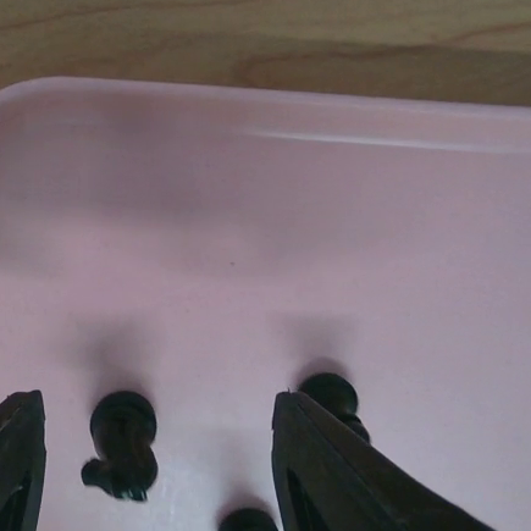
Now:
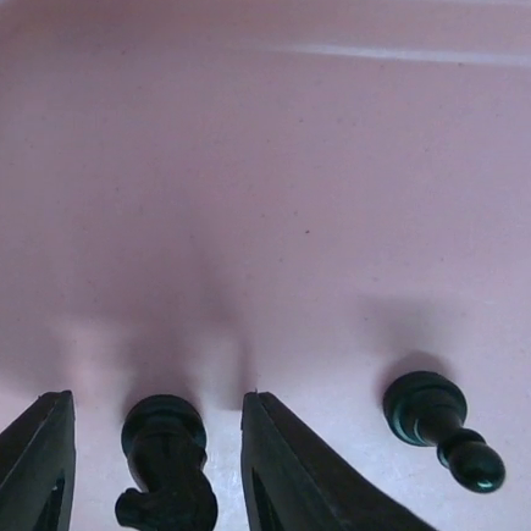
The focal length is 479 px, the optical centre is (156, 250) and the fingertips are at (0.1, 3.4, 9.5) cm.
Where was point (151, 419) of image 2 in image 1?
[113, 408]
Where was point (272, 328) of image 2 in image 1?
[208, 338]
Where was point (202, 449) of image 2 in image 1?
[150, 431]
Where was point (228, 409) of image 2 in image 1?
[174, 402]
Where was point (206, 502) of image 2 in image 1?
[150, 468]
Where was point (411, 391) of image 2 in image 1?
[315, 387]
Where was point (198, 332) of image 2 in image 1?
[151, 341]
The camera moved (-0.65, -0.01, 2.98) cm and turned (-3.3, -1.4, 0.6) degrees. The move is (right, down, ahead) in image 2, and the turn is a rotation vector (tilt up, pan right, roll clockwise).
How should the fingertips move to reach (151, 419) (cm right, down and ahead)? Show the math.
Match in image 1: (113, 408)
Lens distortion: small
Without the rotation = (113, 408) rotated by (3.3, 1.4, -0.6) degrees = (127, 378)
Parallax in y = 378 - 419 = -41 px
Pixels from centre = 378 - 250 = 128 px
Depth = (focal length * move down - pixels from centre * move ahead) / parallax = (479 * (-0.01) - 128 * 2.98) / (-41) = (-4.79 - 381.44) / (-41) = -386.23 / (-41) = 9.4 cm
Right of the camera = (x - centre x) * depth / focal length = (151 - 156) * 9.4 / 479 = -0.1 cm
Down from the camera = (y - centre y) * depth / focal length = (419 - 250) * 9.4 / 479 = 3.3 cm
Offset = (right, down, depth) - fingertips = (-0.1, 3.3, 9.4) - (0.1, 3.4, 9.5) = (-0.2, -0.1, -0.1) cm
If I closed now, would that point be between the fingertips? yes
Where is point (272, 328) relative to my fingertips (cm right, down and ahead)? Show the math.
Match in image 1: (208, 338)
Lens distortion: small
Without the rotation = (208, 338) rotated by (3.3, 1.4, -0.6) degrees = (220, 309)
Parallax in x = 220 - 272 = -52 px
Pixels from centre = 220 - 156 = 64 px
Depth = (focal length * move right - pixels from centre * move ahead) / parallax = (479 * (-0.65) - 64 * 2.98) / (-52) = (-311.35 - 190.72) / (-52) = -502.07 / (-52) = 9.7 cm
Right of the camera = (x - centre x) * depth / focal length = (272 - 156) * 9.7 / 479 = 2.3 cm
Down from the camera = (y - centre y) * depth / focal length = (328 - 250) * 9.7 / 479 = 1.6 cm
Offset = (right, down, depth) - fingertips = (2.3, 1.6, 9.7) - (0.1, 3.4, 9.5) = (2.2, -1.8, 0.2) cm
If I closed now, would that point be between the fingertips? maybe
